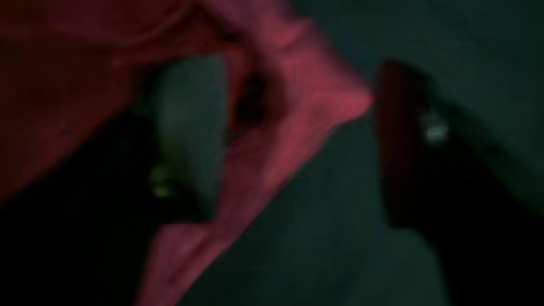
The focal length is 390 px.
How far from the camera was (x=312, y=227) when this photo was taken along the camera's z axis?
9.20 inches

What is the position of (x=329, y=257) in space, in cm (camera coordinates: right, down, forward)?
(3.6, 6.3, 24.1)

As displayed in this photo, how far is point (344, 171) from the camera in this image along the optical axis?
22.9 centimetres

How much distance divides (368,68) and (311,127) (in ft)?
0.159

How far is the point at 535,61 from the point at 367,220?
0.495ft

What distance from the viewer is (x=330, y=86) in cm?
20.7

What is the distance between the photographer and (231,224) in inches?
8.52

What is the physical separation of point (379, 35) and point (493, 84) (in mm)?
87

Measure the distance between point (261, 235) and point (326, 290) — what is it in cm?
5.8

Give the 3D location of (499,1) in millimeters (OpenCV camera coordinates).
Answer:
(140, -93, 223)

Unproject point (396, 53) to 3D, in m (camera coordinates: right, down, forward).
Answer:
(0.072, -0.058, 0.217)

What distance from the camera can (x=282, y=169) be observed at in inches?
8.49

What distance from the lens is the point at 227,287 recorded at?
0.764 feet

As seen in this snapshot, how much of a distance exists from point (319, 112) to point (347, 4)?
61mm

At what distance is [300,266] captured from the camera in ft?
0.784

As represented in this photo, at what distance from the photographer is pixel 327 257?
241 mm

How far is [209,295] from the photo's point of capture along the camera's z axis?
232mm

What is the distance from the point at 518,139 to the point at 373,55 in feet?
0.400
